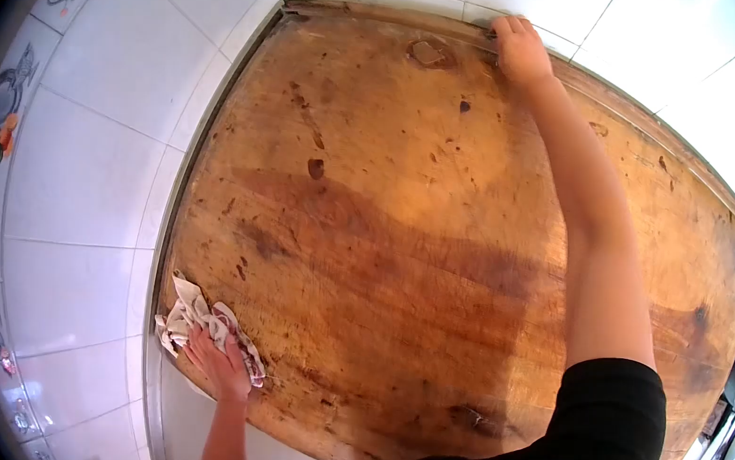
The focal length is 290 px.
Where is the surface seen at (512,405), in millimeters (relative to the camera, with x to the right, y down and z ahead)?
(217, 275, 348)

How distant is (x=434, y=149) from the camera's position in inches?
15.70

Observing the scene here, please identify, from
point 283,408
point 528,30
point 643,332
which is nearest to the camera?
point 643,332

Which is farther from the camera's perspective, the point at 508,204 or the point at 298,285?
the point at 298,285

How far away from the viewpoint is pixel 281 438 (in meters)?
0.405

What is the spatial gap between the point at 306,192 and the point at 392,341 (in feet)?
0.826

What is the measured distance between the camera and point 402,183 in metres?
0.404

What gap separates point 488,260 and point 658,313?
1.226 ft

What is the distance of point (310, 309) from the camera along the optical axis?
16.14 inches

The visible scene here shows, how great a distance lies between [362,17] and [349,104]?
0.662 ft

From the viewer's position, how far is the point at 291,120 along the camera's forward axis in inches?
17.54

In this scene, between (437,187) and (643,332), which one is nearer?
(643,332)

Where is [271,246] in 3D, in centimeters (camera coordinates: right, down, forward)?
(-14.9, 2.6, 43.0)

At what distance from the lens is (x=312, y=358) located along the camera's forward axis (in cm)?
40.3

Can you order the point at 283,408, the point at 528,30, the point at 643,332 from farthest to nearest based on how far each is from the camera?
the point at 283,408, the point at 528,30, the point at 643,332

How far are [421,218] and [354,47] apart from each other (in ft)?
1.075

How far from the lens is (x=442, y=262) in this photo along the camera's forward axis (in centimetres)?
38.4

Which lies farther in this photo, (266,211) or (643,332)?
(266,211)

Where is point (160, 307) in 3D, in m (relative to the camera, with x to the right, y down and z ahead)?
(-0.421, 0.151, 0.459)

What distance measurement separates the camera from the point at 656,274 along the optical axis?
31.2 centimetres

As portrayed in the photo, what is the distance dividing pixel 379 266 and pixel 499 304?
0.177m

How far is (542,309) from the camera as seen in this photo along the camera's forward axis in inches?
13.86

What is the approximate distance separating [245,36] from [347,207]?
43.4cm
